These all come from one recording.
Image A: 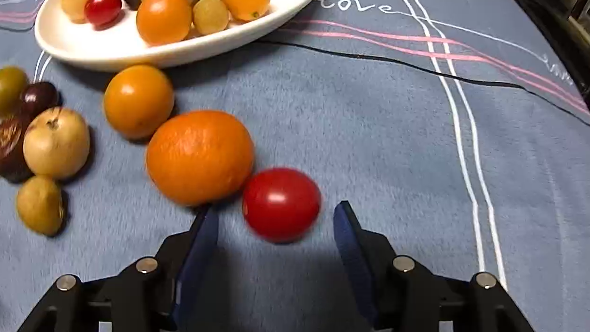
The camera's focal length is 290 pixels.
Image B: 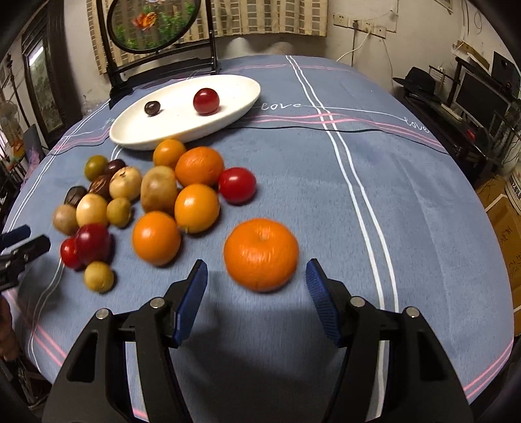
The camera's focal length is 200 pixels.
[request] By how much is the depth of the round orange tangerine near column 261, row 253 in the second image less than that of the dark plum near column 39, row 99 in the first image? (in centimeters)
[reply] 3.2
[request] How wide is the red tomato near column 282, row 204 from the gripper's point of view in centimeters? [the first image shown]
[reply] 3.1
